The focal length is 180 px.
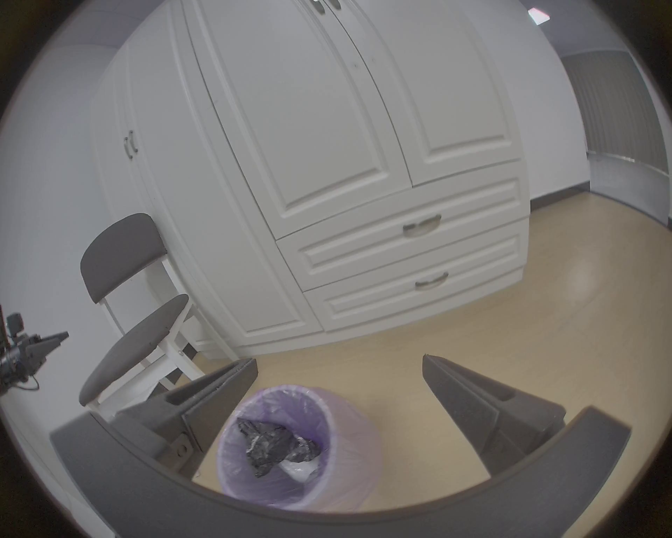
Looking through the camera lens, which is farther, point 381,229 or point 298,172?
point 381,229

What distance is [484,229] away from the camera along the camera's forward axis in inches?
17.34

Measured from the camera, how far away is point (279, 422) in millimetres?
292

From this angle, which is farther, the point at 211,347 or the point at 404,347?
the point at 211,347

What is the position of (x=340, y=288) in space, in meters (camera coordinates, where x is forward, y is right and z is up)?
(0.562, 0.013, -0.060)

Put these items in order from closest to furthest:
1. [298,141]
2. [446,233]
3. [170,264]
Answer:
[298,141], [446,233], [170,264]

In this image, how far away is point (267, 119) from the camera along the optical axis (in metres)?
0.357

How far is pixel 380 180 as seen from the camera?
416 millimetres

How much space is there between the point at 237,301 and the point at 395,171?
2.182 feet

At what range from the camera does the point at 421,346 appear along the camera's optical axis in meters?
0.520

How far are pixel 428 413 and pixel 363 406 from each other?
17.3 cm

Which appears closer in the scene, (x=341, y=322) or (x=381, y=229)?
(x=381, y=229)

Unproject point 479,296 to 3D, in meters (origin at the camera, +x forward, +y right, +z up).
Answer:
(0.557, 0.524, -0.100)

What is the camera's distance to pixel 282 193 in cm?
44.4

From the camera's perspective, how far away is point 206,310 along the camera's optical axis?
0.657 m

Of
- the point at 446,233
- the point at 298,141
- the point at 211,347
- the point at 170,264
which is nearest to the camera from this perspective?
the point at 298,141

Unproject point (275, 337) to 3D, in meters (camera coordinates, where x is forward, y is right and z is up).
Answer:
(0.689, -0.243, -0.273)

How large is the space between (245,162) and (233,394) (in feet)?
1.703

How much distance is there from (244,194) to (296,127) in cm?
22.2

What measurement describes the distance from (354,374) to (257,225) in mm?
541

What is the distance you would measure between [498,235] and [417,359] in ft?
1.519

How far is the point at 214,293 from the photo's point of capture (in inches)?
24.05

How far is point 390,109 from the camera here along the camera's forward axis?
336 mm
